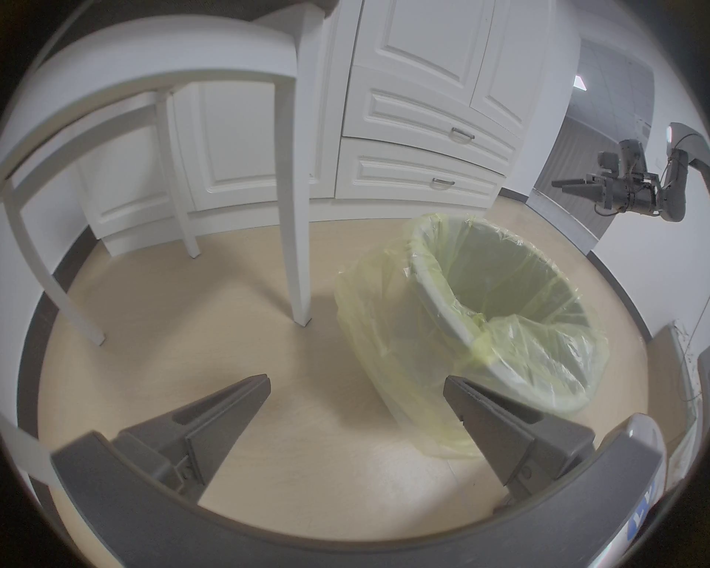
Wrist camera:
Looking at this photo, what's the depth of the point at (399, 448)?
approximately 22.6 centimetres
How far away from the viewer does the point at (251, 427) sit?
approximately 21.6 centimetres
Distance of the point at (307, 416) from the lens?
approximately 24.3 centimetres
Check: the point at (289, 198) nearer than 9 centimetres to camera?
no
